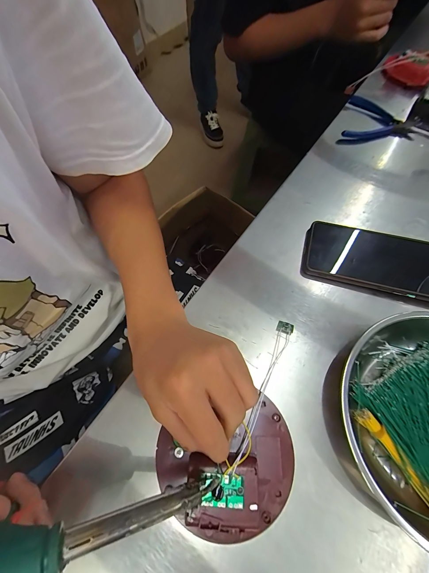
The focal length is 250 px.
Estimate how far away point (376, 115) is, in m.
0.396
